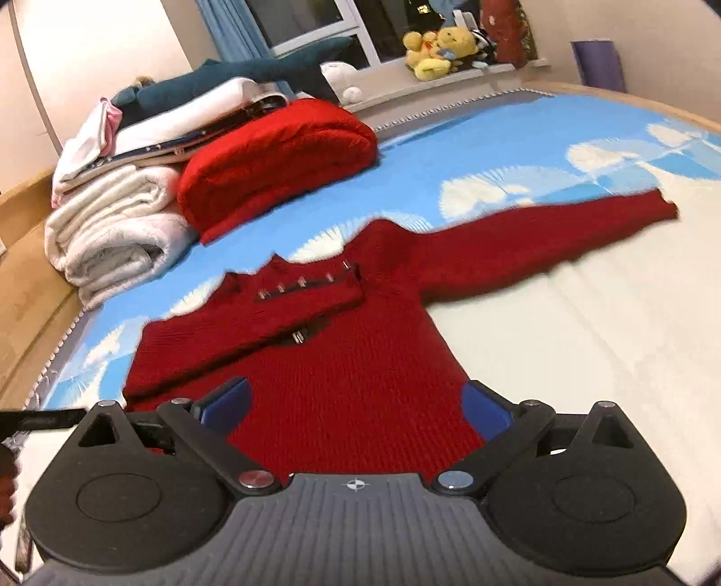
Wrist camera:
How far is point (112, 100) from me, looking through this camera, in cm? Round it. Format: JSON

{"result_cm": 79}

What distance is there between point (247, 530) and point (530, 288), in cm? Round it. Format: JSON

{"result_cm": 37}

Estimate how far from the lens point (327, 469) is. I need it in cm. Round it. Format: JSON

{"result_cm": 26}

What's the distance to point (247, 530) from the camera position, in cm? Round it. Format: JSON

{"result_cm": 4}

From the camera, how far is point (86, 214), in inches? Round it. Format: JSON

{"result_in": 33}

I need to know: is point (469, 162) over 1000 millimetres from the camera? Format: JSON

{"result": false}

